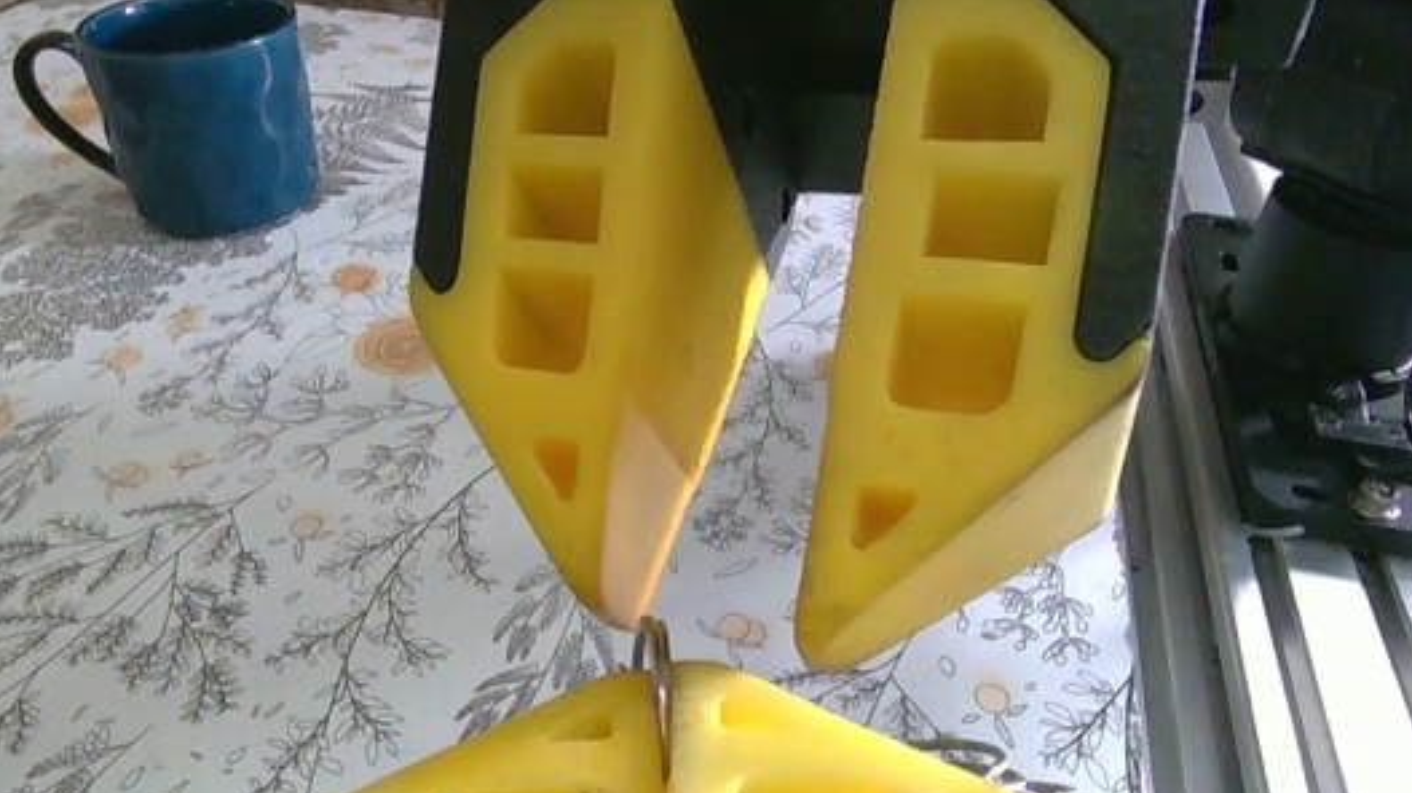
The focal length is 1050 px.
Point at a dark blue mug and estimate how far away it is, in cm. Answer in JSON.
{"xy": [196, 70], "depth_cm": 40.8}
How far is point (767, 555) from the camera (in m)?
0.310
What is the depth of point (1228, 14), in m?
0.121
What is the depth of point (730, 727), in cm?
8.0
